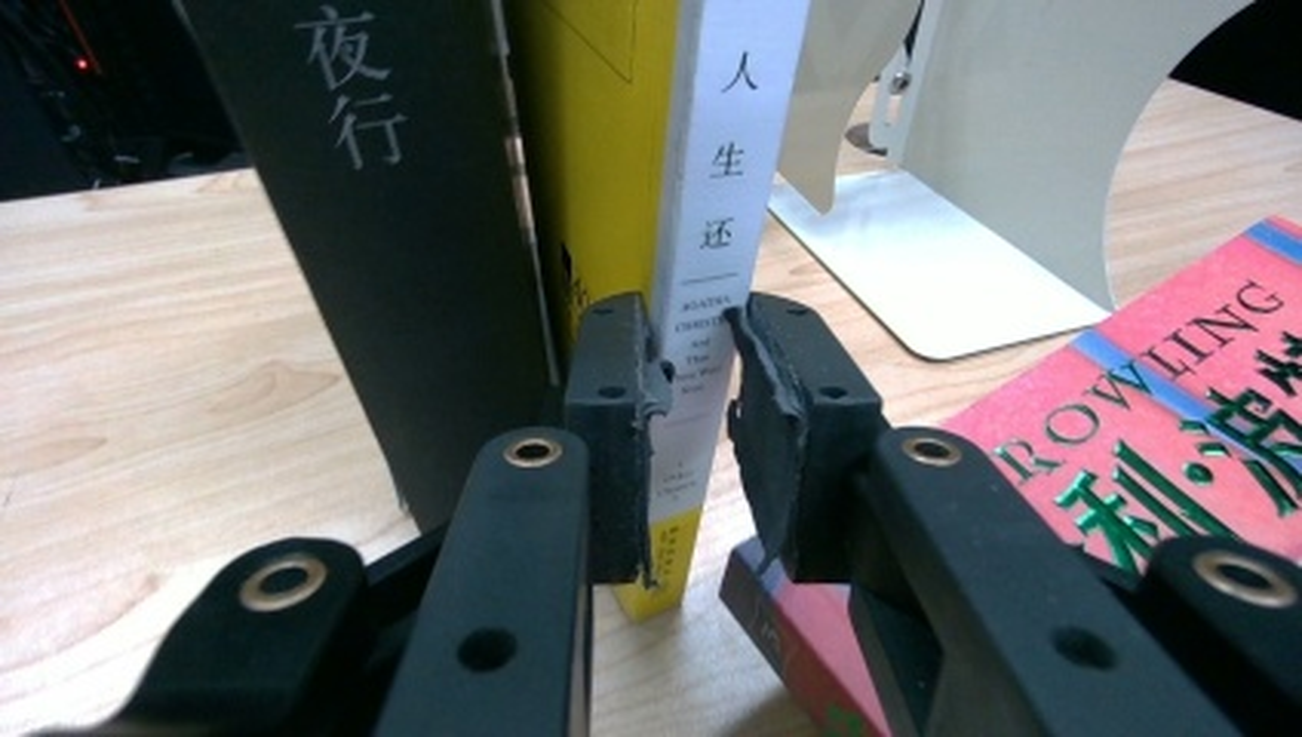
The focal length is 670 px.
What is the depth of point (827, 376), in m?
0.082
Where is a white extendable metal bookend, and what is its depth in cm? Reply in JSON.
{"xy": [984, 198], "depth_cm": 28.9}
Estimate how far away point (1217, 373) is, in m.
0.137
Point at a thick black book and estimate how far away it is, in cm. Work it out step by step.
Location: (400, 231)
Edge pixels: (302, 267), (512, 172)
Size in pixels = √((512 - 302)² + (267 - 172)²) = 230 px
Real size ≈ 3.8 cm
Distance = focal length · real size / size in pixels = 670 · 3.8 / 230 = 11.1 cm
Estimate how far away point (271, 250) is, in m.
0.278
